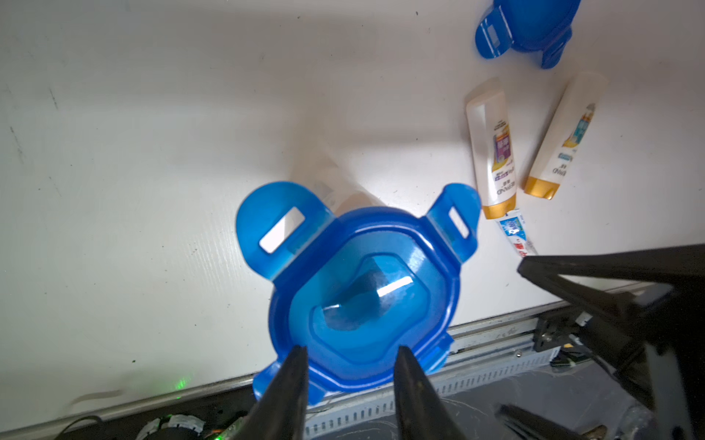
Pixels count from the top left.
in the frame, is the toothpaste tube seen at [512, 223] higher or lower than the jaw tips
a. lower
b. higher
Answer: b
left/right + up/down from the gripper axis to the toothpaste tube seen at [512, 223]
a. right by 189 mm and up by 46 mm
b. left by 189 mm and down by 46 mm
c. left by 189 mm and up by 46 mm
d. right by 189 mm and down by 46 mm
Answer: d
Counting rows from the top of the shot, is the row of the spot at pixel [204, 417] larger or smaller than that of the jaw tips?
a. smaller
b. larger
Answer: b
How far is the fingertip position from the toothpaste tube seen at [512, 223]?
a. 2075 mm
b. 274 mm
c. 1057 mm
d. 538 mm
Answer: b
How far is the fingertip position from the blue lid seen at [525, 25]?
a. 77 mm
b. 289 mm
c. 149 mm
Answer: b
